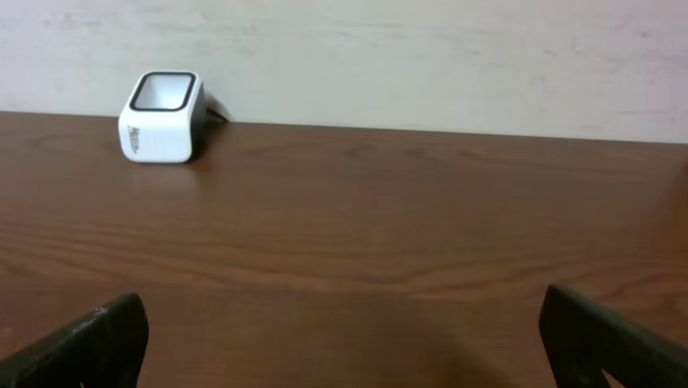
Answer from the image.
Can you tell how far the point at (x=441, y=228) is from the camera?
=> 40 centimetres
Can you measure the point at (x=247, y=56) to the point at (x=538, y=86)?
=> 43 centimetres
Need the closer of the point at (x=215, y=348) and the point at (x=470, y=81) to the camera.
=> The point at (x=215, y=348)
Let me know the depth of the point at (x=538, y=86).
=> 57 centimetres
